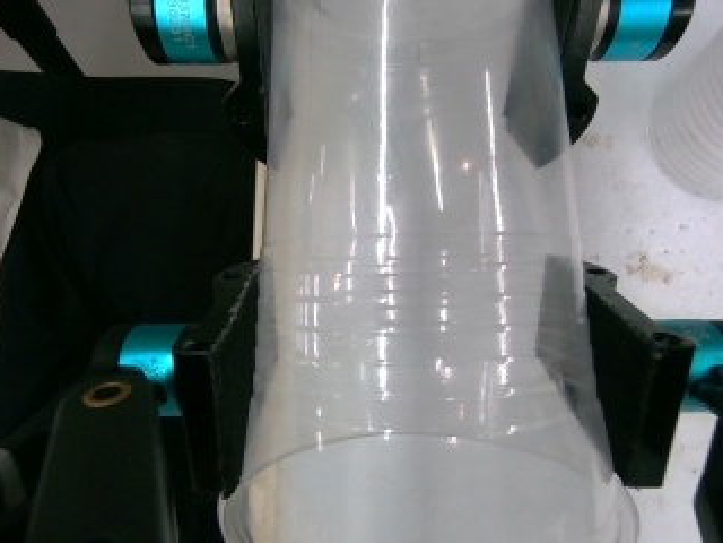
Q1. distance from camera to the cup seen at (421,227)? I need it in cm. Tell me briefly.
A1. I'd say 6.9 cm.

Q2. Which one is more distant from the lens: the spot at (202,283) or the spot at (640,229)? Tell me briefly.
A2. The spot at (202,283) is the farther one.

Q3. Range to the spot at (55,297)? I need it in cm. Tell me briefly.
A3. 36.0 cm or so.

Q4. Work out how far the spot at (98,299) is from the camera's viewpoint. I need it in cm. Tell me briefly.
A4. That's 37.3 cm.

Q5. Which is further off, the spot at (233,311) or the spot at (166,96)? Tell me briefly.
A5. The spot at (166,96) is more distant.

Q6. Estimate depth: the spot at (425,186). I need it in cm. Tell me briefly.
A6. Depth: 7.0 cm.

